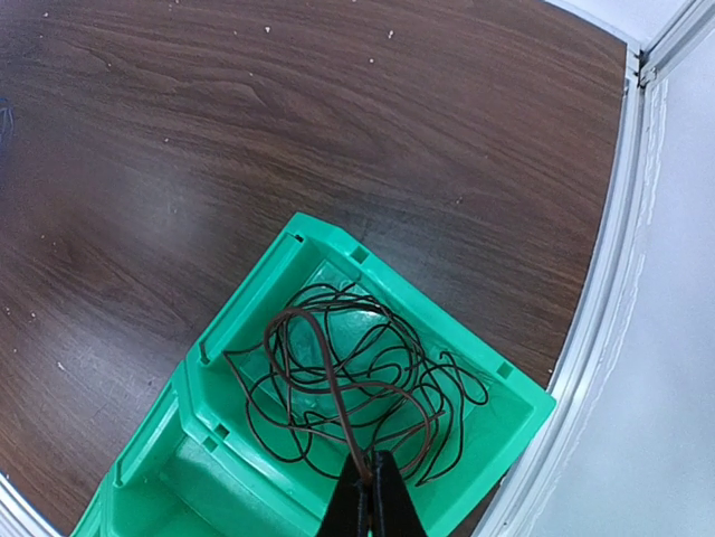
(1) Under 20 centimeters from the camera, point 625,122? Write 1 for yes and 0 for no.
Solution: 0
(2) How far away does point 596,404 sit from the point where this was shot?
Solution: 25.6 centimeters
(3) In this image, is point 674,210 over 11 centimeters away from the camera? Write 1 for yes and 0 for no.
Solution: 1
